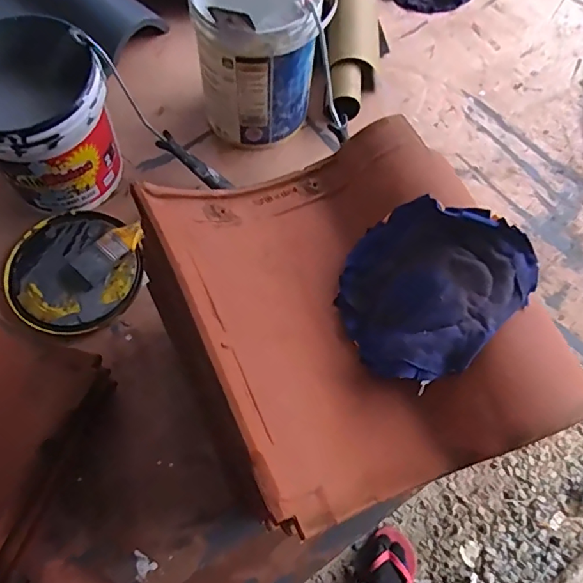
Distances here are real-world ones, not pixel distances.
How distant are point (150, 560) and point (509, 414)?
425 millimetres

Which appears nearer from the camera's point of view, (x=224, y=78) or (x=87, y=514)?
(x=87, y=514)

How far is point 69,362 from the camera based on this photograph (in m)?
0.558

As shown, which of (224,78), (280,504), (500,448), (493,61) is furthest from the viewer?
(493,61)

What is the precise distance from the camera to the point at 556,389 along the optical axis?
1.361ft

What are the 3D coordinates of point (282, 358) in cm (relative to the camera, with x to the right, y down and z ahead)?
(-0.8, 5.9, 43.2)

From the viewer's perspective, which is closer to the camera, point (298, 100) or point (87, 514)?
point (87, 514)

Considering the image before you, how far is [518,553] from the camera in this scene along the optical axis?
4.171 feet

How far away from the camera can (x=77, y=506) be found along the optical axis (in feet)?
1.852

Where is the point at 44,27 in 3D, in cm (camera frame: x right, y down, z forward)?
(-32.1, -33.8, 66.2)

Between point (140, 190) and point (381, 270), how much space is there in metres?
0.226

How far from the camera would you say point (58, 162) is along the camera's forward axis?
65.6 centimetres

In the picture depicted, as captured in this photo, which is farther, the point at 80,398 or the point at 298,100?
the point at 298,100

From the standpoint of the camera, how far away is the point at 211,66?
2.306 ft

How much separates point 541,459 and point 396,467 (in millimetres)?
1198

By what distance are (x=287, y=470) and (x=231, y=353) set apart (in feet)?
0.331

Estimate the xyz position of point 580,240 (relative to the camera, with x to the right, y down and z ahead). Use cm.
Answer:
(41.3, -6.9, 78.1)

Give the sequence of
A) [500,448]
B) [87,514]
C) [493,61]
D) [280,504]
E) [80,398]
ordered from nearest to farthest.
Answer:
[280,504] → [500,448] → [80,398] → [87,514] → [493,61]

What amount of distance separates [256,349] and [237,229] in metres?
0.129

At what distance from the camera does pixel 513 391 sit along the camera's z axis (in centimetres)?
42.1

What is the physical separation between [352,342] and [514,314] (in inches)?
5.35

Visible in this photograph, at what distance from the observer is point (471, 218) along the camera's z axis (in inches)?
17.36

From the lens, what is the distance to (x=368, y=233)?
1.626 ft
